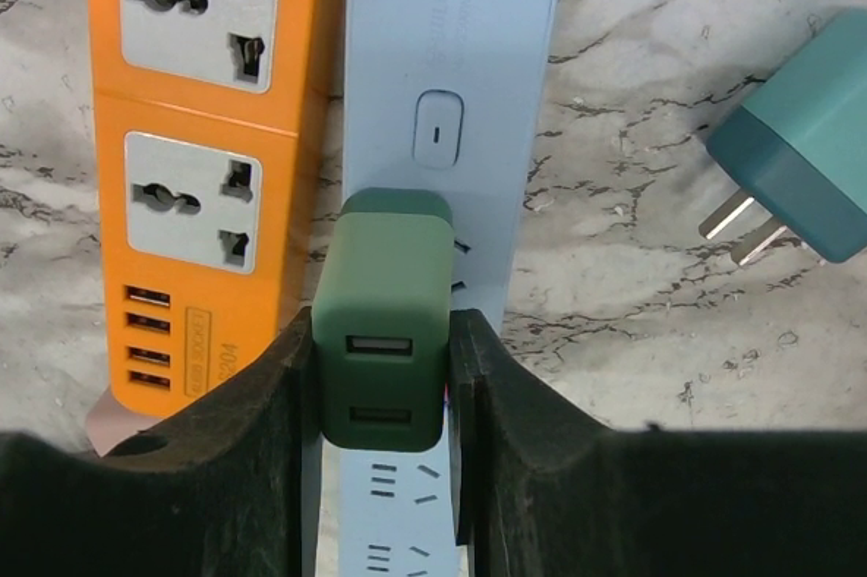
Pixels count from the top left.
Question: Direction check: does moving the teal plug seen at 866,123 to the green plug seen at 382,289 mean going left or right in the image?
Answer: left

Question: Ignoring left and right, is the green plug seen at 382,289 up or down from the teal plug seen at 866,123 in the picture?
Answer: down

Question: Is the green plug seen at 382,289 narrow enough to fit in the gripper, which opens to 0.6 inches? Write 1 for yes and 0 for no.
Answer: 0

